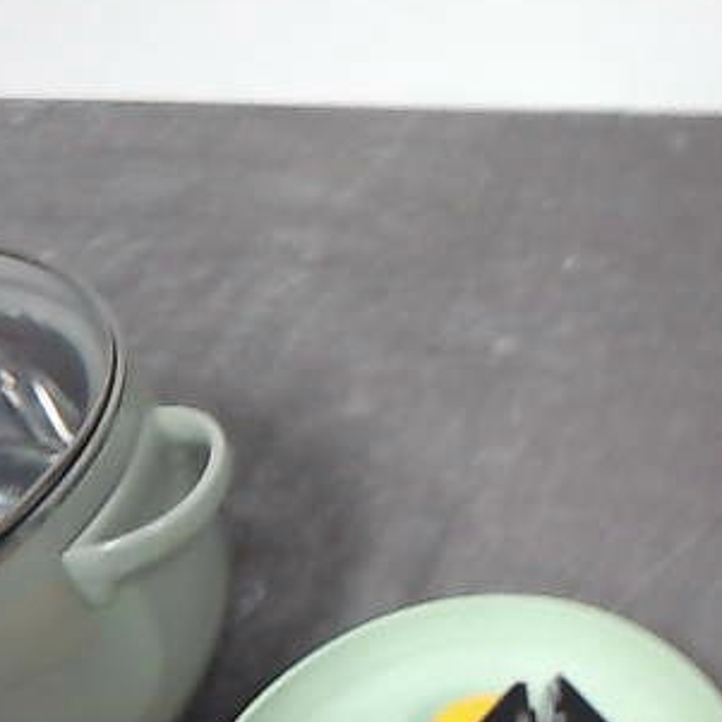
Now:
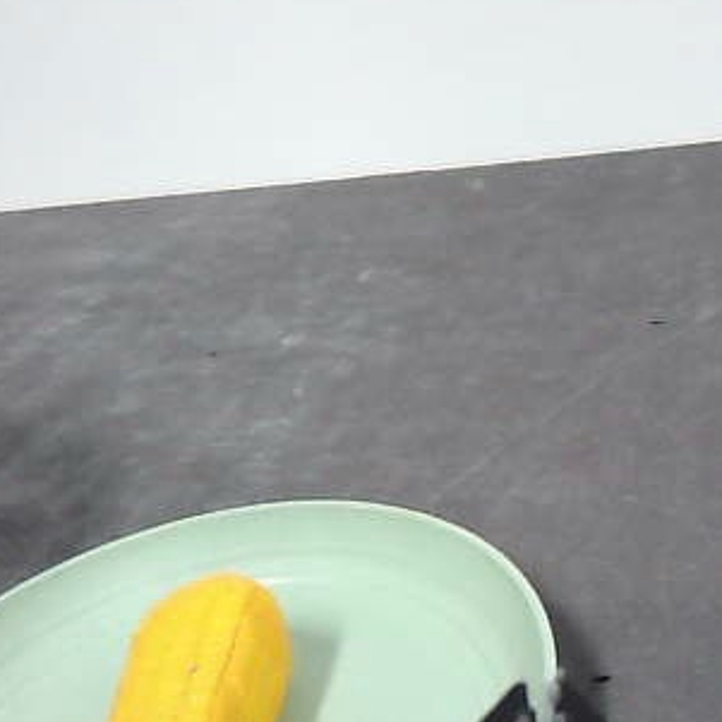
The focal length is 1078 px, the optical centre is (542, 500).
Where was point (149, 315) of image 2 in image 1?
[366, 284]
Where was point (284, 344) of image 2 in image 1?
[498, 348]
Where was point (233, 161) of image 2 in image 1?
[433, 79]
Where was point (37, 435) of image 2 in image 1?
[282, 431]
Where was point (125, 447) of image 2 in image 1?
[364, 461]
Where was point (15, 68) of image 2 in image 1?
out of view
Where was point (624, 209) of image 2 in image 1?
out of view
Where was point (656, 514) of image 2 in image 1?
out of view
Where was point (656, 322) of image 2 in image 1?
out of view
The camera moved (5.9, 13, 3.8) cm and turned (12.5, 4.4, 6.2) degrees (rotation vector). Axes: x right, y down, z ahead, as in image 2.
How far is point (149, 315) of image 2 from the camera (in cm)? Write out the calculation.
Match in image 1: (366, 284)
Lens distortion: small
With the camera's turn undone = (366, 284) rotated by (-12.5, -4.4, -6.2) degrees = (274, 545)
Parallax in y = 545 - 315 = 230 px
Pixels from centre = 545 - 500 = 45 px
Depth = (focal length * move down - pixels from centre * move ahead) / parallax = (1078 * 13 - 45 * 3.8) / 230 = (14014 - 171) / 230 = 13843 / 230 = 60.2 cm
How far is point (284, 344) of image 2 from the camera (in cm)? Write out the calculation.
Match in image 1: (498, 348)
Lens distortion: small
With the camera's turn undone = (498, 348) rotated by (-12.5, -4.4, -6.2) degrees = (412, 594)
Parallax in y = 594 - 344 = 250 px
Pixels from centre = 594 - 500 = 94 px
Depth = (focal length * move down - pixels from centre * move ahead) / parallax = (1078 * 13 - 94 * 3.8) / 250 = (14014 - 357.2) / 250 = 13656.8 / 250 = 54.6 cm
